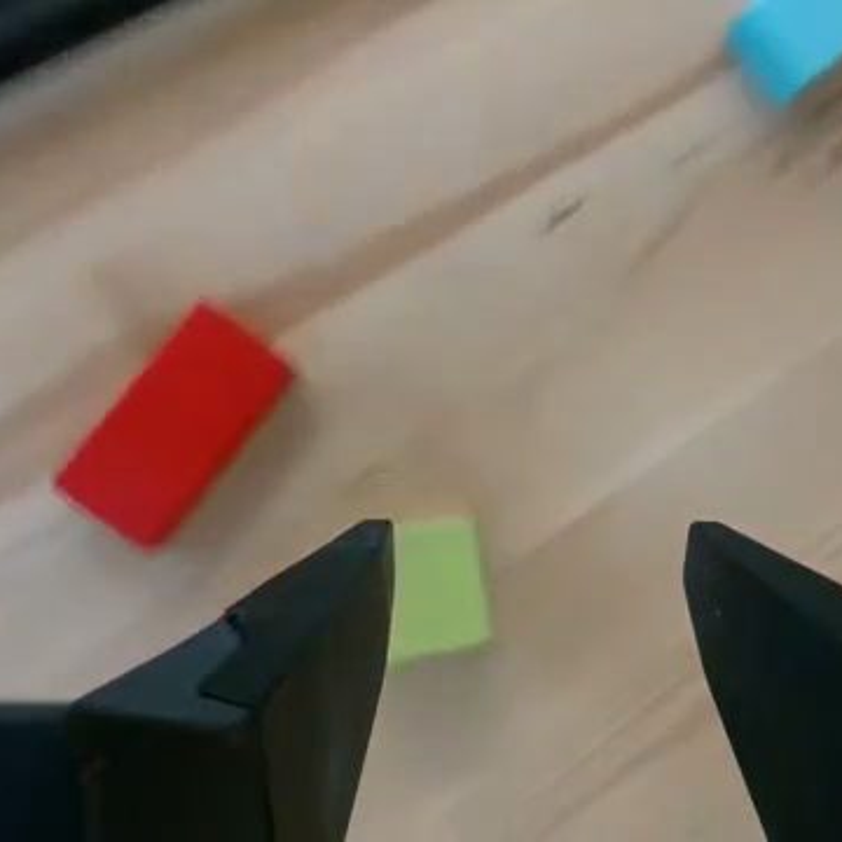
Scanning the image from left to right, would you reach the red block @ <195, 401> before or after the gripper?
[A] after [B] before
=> [B] before
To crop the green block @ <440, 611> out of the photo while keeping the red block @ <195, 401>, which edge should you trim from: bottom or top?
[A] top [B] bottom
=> [B] bottom
